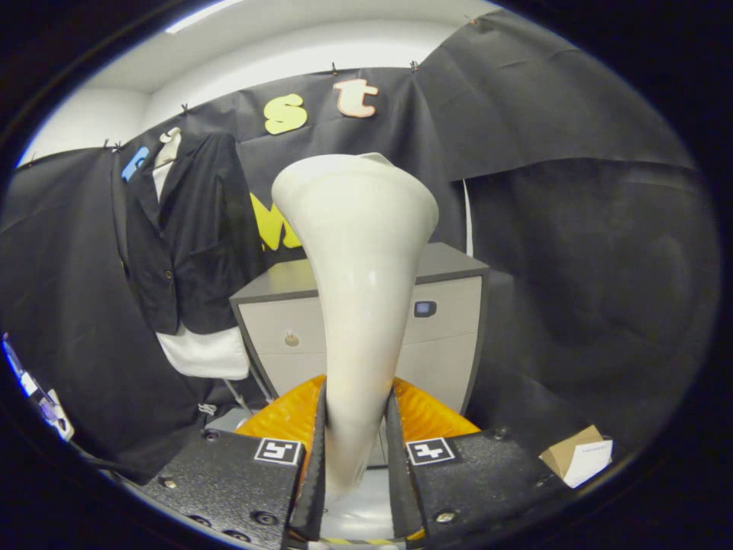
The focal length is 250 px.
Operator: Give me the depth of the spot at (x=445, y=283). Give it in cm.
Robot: It's roughly 47.1 centimeters from the lens.
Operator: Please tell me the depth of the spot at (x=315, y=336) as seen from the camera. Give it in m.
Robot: The depth is 0.502 meters.
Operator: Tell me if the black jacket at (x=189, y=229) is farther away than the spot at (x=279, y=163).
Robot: no
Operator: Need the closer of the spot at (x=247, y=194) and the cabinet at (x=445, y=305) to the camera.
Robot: I'd say the cabinet at (x=445, y=305).
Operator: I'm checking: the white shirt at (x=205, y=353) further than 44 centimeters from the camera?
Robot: yes
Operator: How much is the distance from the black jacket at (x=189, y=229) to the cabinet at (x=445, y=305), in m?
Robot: 0.642 meters or so.
